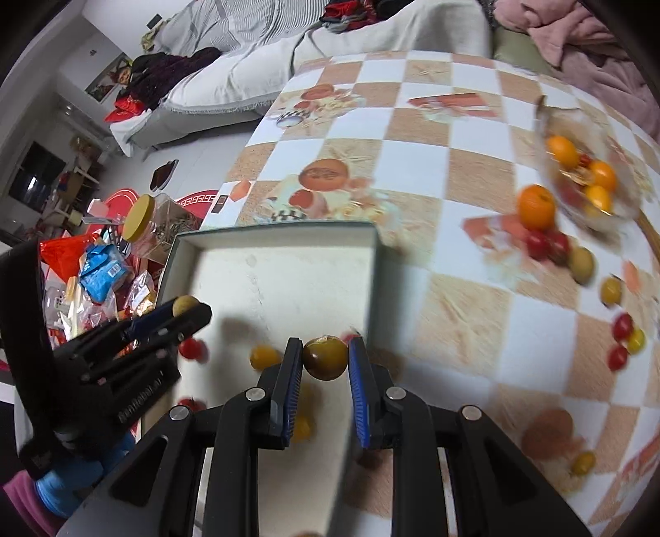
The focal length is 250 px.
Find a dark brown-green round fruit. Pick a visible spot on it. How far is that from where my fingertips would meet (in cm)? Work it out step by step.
Where the fingertips would meet: at (326, 352), depth: about 12.9 cm
Dark brown-green round fruit: at (325, 357), depth: about 11.2 cm
Forward = object depth - fingertip depth = 11.2 - 12.9 = -1.7 cm
Right of the fingertips: about 0.0 cm
Down from the fingertips: about -0.2 cm
Distance = sqrt(forward^2 + right^2 + down^2) = sqrt((-1.7)^2 + 0.0^2 + (-0.2)^2) = 1.7 cm
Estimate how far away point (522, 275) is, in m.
0.144
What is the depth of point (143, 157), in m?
2.018
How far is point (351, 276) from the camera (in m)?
0.190
